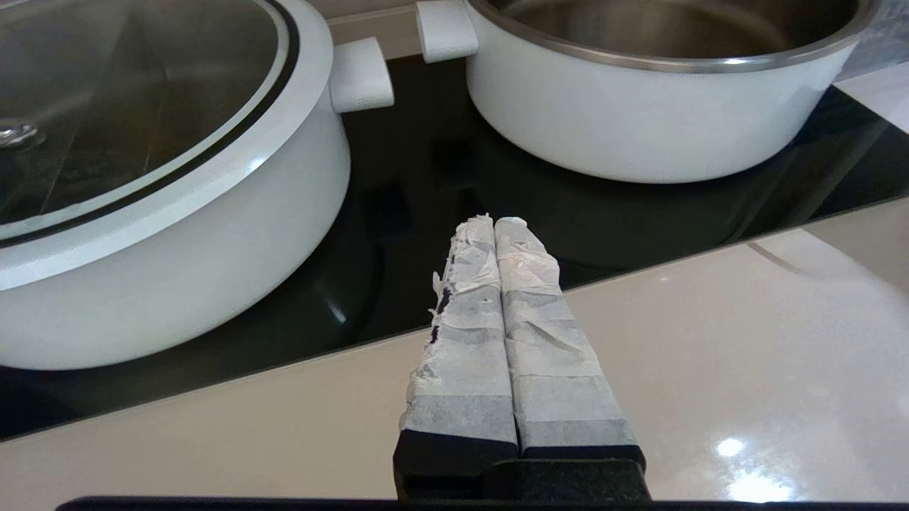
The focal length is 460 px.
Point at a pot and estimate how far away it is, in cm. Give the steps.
Position in the image: (638, 121)
Endpoints: (469, 91), (824, 91)
Size in the image = 824 - 469 = 355 px
True size ≈ 27.5 cm
Distance = focal length * true size / size in the image = 460 * 27.5 / 355 = 35.6 cm
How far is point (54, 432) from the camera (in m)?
0.271
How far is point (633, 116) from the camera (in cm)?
32.7
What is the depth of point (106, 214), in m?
0.218
